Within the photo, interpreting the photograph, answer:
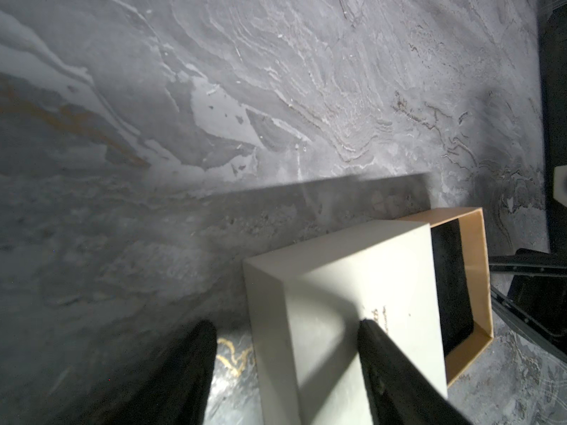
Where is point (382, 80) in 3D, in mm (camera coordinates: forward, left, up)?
(149, -64, 80)

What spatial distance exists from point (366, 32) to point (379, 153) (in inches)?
2.72

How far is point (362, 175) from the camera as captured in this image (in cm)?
14.1

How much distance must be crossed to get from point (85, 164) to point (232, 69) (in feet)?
0.208

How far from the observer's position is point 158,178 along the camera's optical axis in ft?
0.282

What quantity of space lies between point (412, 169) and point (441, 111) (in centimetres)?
6.3

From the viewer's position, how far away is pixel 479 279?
0.178 m

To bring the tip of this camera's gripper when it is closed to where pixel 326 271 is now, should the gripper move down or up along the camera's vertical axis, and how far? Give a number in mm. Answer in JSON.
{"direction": "up", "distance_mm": 27}

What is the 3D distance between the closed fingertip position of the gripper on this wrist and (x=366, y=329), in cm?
3.1

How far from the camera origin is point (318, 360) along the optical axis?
8.4cm

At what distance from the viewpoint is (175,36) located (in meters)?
0.087

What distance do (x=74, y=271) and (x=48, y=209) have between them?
0.063ft

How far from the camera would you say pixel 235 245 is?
4.00 inches

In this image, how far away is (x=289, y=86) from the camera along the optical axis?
0.371ft

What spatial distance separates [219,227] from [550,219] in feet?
1.650

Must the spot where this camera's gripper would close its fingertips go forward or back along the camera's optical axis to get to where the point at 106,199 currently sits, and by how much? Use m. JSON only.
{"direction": "back", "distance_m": 0.019}

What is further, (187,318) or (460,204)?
(460,204)

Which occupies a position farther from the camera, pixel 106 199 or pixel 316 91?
pixel 316 91

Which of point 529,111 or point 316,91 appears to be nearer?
point 316,91

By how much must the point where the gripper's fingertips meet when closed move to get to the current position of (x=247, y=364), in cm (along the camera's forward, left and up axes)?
(0.8, 1.7, -1.5)

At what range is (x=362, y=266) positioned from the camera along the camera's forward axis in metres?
0.094

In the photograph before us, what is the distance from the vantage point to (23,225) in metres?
0.069

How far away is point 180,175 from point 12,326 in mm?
60

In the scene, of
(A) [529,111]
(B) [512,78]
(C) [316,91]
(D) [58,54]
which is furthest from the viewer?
(A) [529,111]

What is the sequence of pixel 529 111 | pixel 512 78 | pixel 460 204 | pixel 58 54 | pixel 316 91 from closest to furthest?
pixel 58 54, pixel 316 91, pixel 460 204, pixel 512 78, pixel 529 111

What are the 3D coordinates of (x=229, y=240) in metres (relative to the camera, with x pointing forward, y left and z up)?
(0.100, 0.023, -0.011)

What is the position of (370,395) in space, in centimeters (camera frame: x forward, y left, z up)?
(8.9, -3.2, -6.3)
